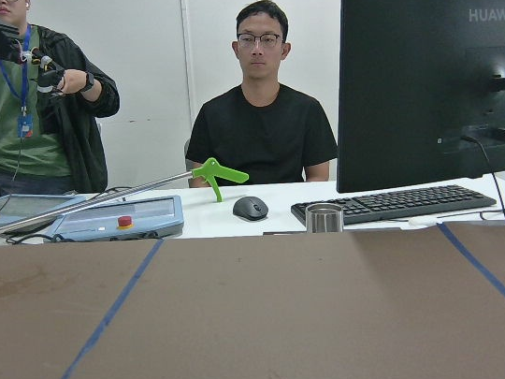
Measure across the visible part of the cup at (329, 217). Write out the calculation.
True span ≈ 5.4 cm
Endpoints: (306, 217), (342, 217)
Span in pixels = 342 - 306 = 36 px
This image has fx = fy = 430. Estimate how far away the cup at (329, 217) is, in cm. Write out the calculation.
Depth = focal length · true span / span in pixels = 430 · 5.4 / 36 = 64.5 cm
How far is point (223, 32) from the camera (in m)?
2.429
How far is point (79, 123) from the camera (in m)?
1.719
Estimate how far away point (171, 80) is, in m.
2.485
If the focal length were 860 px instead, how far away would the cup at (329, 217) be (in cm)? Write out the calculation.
Depth = focal length · true span / span in pixels = 860 · 5.4 / 36 = 129.0 cm
